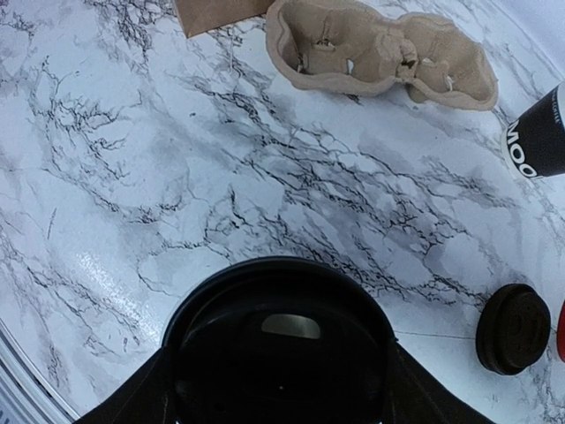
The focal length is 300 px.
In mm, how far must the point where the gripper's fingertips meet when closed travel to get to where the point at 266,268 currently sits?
33

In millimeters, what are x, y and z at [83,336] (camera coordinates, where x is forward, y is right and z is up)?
(207, -162, -107)

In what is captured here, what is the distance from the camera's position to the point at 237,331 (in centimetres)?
8.7

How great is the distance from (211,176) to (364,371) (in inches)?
7.28

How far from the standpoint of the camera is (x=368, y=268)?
0.228 meters

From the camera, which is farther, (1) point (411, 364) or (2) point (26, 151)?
(2) point (26, 151)

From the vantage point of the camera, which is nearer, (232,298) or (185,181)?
(232,298)

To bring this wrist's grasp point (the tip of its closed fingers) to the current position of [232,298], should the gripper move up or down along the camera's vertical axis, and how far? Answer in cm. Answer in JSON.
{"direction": "up", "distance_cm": 2.4}

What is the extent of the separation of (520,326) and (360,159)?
214 millimetres

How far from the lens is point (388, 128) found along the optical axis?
0.811 feet

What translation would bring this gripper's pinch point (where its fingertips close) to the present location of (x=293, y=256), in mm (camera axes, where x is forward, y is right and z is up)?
(136, 13, 16)

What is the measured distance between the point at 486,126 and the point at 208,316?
315 mm

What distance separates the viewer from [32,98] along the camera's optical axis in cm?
23.7

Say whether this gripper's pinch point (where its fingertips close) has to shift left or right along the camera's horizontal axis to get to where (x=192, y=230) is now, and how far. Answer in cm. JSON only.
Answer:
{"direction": "left", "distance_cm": 6.4}

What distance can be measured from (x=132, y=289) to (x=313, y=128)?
0.639ft

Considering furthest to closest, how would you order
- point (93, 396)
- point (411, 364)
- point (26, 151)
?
1. point (26, 151)
2. point (93, 396)
3. point (411, 364)

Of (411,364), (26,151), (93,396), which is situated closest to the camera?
(411,364)

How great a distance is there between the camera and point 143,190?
0.229 metres

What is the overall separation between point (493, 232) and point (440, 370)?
0.448ft

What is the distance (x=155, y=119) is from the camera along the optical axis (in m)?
0.238

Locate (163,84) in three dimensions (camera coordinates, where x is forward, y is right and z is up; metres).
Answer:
(0.244, -0.099, 0.111)

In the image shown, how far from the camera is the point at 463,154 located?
24.8 centimetres

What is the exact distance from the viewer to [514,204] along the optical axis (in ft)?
0.801

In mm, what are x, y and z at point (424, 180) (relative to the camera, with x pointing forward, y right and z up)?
(242, 129, 25)

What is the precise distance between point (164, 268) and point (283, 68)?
0.173m

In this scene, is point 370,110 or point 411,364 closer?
point 411,364

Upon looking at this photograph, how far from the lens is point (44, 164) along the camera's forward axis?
0.227 metres
